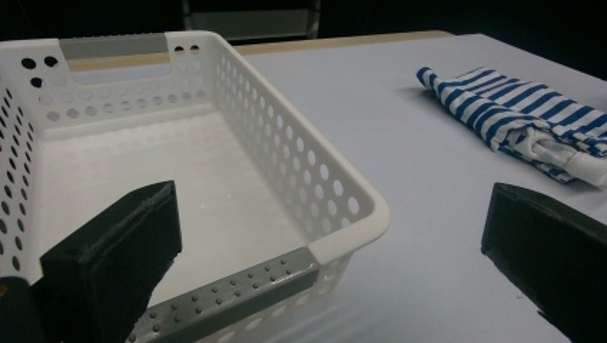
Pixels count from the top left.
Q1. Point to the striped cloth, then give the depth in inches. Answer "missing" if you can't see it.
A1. (523, 119), 12 in

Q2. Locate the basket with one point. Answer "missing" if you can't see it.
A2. (337, 207)

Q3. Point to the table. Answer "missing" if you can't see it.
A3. (400, 143)

